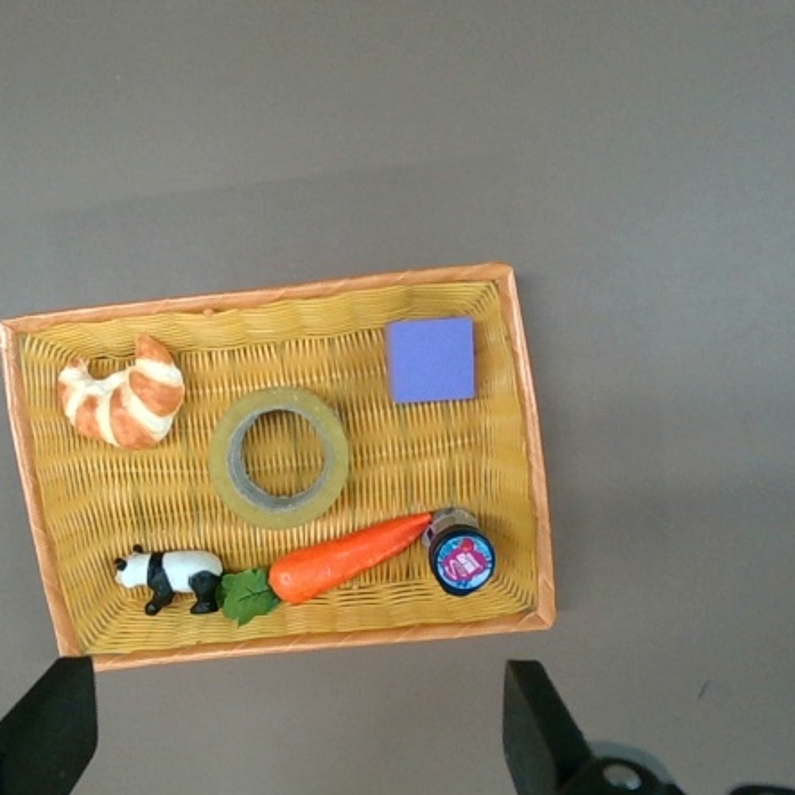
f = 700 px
Q: Would it be wrong to call the tape the smaller one compared with the basket at (x=99, y=501)?
A: no
Q: If the robot must push one through a tight opening, which is the safer choice, the basket at (x=99, y=501) or the tape?
A: the tape
Q: If the tape slid sideways at a constant speed, which way, left or right, would get it out of the photo later?
A: right
